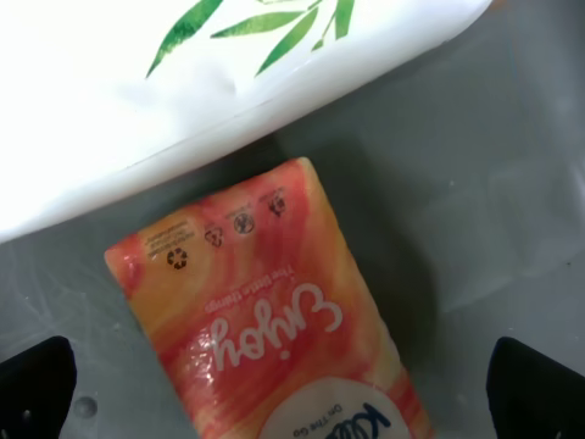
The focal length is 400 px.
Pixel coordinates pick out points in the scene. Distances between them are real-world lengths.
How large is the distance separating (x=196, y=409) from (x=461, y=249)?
88 mm

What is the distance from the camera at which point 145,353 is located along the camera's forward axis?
0.117 metres

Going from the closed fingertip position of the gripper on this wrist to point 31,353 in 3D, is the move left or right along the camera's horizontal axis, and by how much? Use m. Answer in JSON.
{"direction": "left", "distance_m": 0.049}

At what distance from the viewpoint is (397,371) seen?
9.5 cm

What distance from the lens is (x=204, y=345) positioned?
3.49 inches

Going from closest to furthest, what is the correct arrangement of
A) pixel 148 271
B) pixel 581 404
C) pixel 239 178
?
pixel 581 404
pixel 148 271
pixel 239 178

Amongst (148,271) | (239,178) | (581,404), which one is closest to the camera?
(581,404)

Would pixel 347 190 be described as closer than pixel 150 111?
No

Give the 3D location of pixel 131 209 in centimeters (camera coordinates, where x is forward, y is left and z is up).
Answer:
(11.3, 4.7, 0.3)

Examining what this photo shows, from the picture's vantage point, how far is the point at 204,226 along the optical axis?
0.291 ft

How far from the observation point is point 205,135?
0.251 feet

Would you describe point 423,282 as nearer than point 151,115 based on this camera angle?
No

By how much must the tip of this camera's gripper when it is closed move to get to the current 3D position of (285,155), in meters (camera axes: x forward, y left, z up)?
(0.021, -0.003, 0.053)

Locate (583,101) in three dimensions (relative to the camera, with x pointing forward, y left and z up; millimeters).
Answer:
(117, -83, 34)

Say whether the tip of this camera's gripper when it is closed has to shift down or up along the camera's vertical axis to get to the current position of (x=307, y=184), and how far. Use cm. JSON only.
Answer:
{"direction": "up", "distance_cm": 4.2}

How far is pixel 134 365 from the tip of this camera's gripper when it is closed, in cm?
4.9

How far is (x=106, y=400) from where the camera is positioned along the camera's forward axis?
0.117 metres

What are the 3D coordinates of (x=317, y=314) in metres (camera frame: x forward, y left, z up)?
(0.091, -0.006, -0.022)

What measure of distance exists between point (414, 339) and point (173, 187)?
0.087 meters

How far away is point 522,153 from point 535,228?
2.3 centimetres

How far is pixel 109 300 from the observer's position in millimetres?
115

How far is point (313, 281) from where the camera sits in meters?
0.091

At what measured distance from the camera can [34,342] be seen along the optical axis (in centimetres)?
11.4

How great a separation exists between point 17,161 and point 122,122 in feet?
0.062

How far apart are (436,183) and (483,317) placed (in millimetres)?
44

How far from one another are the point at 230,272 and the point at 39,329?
69 mm
